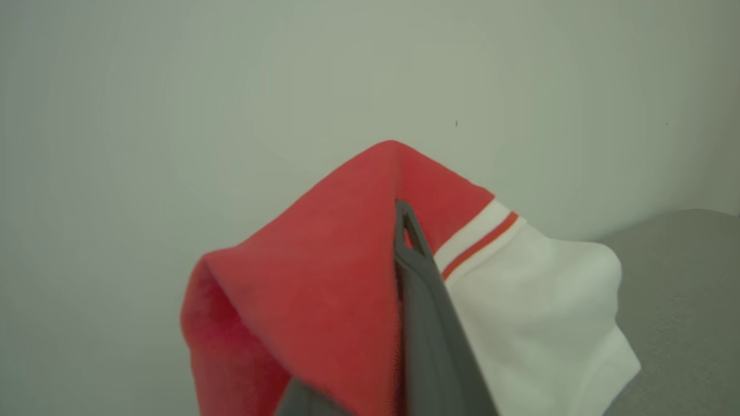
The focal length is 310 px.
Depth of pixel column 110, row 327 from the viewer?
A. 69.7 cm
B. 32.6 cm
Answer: B
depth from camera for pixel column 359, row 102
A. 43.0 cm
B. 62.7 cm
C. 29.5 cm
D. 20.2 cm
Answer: C
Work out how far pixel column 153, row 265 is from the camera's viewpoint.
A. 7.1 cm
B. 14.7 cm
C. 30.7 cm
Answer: C
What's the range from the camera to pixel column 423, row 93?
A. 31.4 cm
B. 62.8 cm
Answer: A
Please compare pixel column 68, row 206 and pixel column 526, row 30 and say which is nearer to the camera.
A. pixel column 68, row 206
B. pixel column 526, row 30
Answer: A
